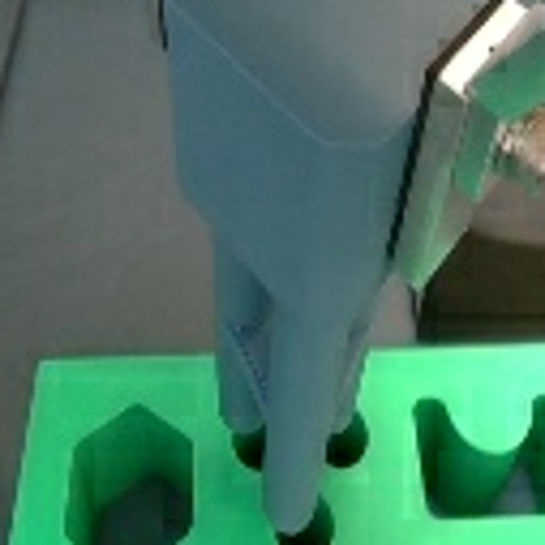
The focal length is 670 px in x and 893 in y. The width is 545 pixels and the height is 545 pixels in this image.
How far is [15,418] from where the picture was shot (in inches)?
12.57

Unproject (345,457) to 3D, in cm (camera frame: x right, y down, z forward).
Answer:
(3.1, 5.9, 28.8)

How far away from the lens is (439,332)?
0.338 meters

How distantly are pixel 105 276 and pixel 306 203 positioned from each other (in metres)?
0.240

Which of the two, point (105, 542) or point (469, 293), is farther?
point (469, 293)

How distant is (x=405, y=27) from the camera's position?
13.2cm

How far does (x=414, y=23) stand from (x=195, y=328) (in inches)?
8.95

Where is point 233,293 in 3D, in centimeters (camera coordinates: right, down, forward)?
(-1.2, 0.5, 21.2)

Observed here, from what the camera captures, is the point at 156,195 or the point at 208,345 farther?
the point at 156,195

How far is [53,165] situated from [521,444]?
0.919 feet

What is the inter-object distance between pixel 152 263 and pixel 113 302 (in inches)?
1.04

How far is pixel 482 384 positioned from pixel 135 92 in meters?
0.259

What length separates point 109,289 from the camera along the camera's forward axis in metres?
0.354

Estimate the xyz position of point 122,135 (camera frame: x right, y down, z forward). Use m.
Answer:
(-0.092, -0.063, 0.407)

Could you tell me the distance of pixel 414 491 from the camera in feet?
0.826

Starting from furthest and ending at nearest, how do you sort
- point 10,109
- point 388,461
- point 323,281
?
1. point 10,109
2. point 388,461
3. point 323,281

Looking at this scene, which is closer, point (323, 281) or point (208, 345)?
point (323, 281)

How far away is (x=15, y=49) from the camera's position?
0.450 meters

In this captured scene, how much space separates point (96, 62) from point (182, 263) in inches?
5.68

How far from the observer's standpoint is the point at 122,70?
434 millimetres

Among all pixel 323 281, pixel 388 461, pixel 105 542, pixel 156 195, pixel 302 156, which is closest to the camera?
pixel 302 156

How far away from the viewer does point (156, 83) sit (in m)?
0.428

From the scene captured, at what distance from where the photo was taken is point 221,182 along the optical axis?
15.9 centimetres
